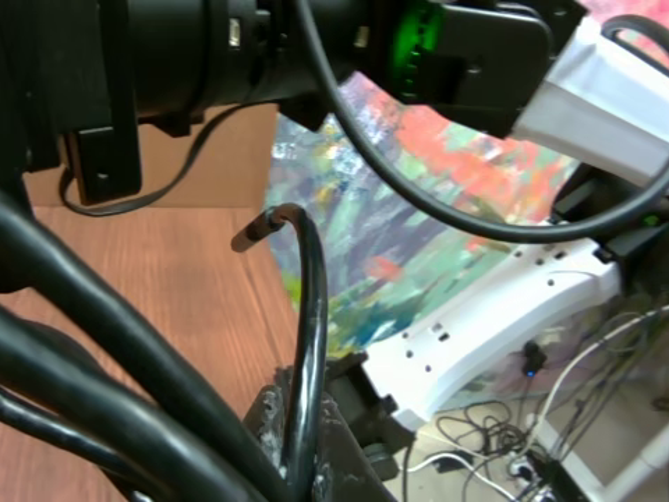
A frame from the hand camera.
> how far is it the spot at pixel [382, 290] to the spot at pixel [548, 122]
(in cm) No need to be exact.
94 cm
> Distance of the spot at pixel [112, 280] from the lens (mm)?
626 mm
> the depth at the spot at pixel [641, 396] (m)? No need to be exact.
2.00 m
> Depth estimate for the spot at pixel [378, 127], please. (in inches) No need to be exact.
34 in
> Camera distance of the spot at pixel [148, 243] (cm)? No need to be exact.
71 cm
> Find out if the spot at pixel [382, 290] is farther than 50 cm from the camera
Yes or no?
yes
